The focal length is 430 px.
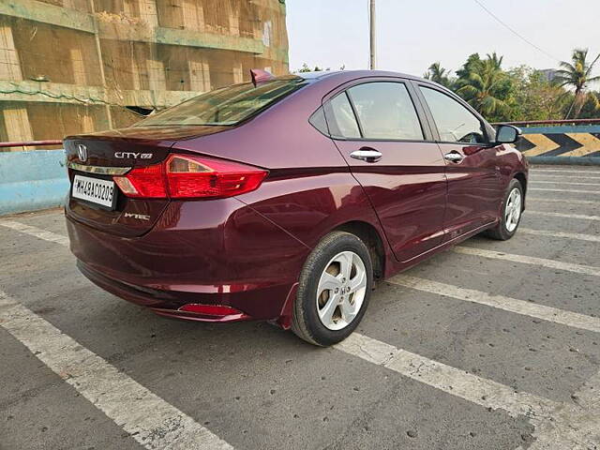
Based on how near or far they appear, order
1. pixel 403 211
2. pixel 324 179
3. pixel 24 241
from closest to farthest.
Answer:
pixel 324 179 < pixel 403 211 < pixel 24 241

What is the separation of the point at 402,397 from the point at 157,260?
4.43ft

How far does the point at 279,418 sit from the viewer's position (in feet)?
6.44

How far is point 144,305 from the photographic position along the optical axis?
2160mm

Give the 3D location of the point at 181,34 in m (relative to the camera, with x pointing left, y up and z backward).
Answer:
(3.84, 6.17, -13.90)

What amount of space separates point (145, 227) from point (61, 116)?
10890mm

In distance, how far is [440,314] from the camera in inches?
116

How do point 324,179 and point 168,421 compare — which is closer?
point 168,421

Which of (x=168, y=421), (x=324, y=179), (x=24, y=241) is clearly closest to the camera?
(x=168, y=421)

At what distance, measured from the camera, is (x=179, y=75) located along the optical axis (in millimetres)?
14359

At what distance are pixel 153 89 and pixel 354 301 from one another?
12984mm

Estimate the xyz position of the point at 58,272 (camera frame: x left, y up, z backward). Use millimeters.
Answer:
(2267, -445, -4035)

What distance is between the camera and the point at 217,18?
15.2 m

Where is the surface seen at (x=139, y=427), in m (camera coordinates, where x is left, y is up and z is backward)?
(0.72, -0.90, -1.92)

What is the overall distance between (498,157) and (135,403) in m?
3.68

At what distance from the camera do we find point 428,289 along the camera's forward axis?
134 inches

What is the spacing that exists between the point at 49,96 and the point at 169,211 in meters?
10.6

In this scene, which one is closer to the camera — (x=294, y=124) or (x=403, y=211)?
(x=294, y=124)

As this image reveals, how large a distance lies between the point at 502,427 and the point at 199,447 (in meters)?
1.30

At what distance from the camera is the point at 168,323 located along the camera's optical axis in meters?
2.90

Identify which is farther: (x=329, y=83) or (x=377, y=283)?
(x=377, y=283)

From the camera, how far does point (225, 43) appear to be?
15312mm

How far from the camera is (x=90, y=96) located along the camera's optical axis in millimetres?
11508
